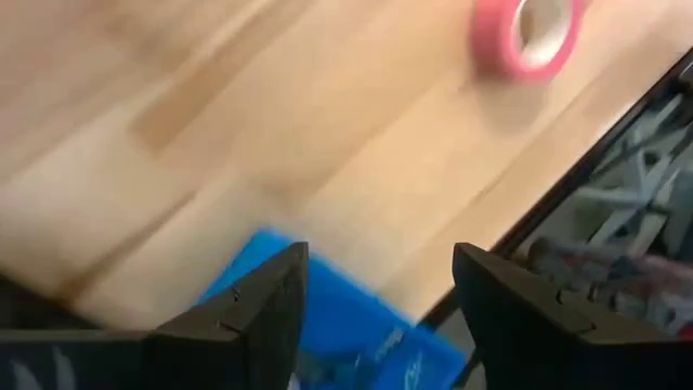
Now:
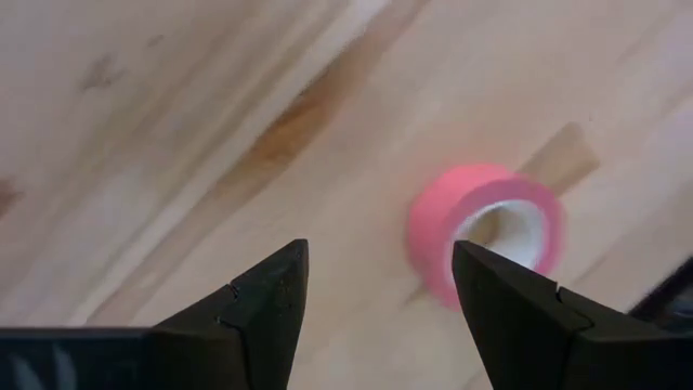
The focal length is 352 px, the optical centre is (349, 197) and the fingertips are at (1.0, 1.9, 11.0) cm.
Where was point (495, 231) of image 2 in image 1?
[533, 22]
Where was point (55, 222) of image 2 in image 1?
out of view
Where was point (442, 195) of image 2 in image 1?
out of view
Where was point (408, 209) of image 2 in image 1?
[472, 10]
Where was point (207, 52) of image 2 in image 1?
out of view
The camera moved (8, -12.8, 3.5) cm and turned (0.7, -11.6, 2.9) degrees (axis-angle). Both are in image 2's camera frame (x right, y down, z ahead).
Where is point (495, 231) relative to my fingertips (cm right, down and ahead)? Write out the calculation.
Same point in image 1: (533, 22)
Lens distortion: small
Without the rotation = (533, 22) rotated by (-0.7, 11.6, -2.9) degrees = (623, -9)
Parallax in y = -9 - 231 = -240 px
Pixels from centre = -9 - 197 = -206 px
Depth = (focal length × move down - pixels from centre × move ahead) / parallax = (352 × (-12.8) - (-206) × 3.5) / (-240) = (-4505.6 - (-721)) / (-240) = -3784.6 / (-240) = 15.8 cm
Right of the camera = (x - centre x) × depth / focal length = (495 - 349) × 15.8 / 352 = 6.6 cm
Down from the camera = (y - centre y) × depth / focal length = (231 - 197) × 15.8 / 352 = 1.5 cm
Offset = (right, down, depth) - fingertips = (6.6, 1.5, 15.8) - (1.0, 1.9, 11.0) = (5.6, -0.4, 4.8) cm
Is that point where the fingertips would close? no
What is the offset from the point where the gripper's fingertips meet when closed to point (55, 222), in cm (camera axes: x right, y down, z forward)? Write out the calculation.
Same point in image 1: out of view, so can't triangulate
Depth by eye ≈ 12.4 cm
Right of the camera = (x - centre x) × depth / focal length = (55 - 349) × 12.4 / 352 = -10.4 cm
Down from the camera = (y - centre y) × depth / focal length = (222 - 197) × 12.4 / 352 = 0.9 cm
Offset = (right, down, depth) - fingertips = (-10.4, 0.9, 12.4) - (1.0, 1.9, 11.0) = (-11.4, -1.0, 1.4) cm
Is that point where the fingertips would close? no
